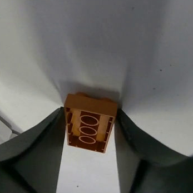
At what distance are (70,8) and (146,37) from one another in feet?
0.112

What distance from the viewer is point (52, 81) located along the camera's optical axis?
0.443 feet

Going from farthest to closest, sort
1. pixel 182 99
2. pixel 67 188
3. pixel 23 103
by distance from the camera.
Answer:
pixel 67 188 > pixel 23 103 > pixel 182 99

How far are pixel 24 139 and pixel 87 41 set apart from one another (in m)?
0.052

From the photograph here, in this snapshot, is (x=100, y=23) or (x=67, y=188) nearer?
(x=100, y=23)

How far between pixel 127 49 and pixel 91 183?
29.7 cm

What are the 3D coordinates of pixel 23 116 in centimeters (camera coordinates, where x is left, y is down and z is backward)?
(6.3, 1.7, -18.9)

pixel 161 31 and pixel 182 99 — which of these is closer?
pixel 161 31

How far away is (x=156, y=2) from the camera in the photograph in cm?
7.8

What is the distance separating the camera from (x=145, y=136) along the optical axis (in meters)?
0.097

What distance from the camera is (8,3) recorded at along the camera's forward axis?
0.093 m

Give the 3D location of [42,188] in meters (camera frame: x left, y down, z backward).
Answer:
(0.022, 0.037, -0.089)

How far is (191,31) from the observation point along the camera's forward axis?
85 mm

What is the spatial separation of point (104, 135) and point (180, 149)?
0.068m

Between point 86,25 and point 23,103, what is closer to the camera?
point 86,25

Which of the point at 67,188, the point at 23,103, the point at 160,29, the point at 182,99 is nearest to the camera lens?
the point at 160,29

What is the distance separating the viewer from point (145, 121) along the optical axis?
15.3 cm

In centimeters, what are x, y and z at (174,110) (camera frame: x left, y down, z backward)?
(-4.8, 0.9, -13.5)

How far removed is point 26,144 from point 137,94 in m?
0.070

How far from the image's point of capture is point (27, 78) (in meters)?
0.138

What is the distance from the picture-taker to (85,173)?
0.308 metres

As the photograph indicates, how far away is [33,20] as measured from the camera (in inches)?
3.85
